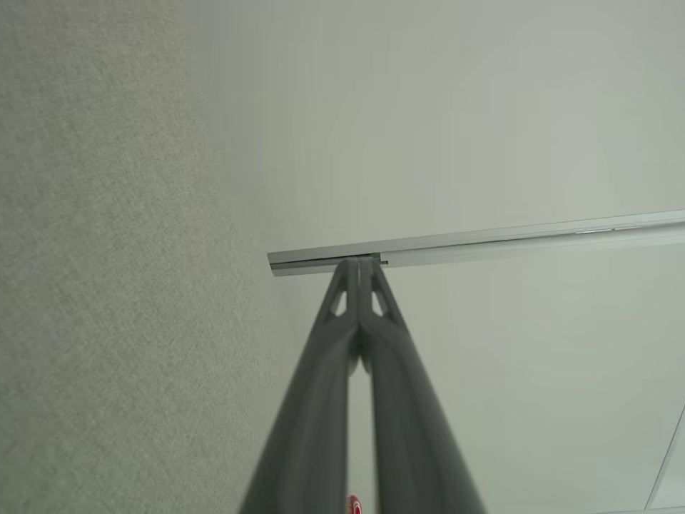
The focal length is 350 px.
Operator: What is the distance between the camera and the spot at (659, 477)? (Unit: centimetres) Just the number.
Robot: 99.6
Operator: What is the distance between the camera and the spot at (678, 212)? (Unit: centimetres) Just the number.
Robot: 63.9
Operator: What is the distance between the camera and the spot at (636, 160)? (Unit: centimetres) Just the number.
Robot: 60.7
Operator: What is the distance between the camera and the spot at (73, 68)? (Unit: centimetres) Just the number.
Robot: 18.4
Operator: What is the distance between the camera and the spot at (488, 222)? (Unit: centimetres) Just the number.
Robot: 69.8
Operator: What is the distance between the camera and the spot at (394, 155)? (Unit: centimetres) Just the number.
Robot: 65.8
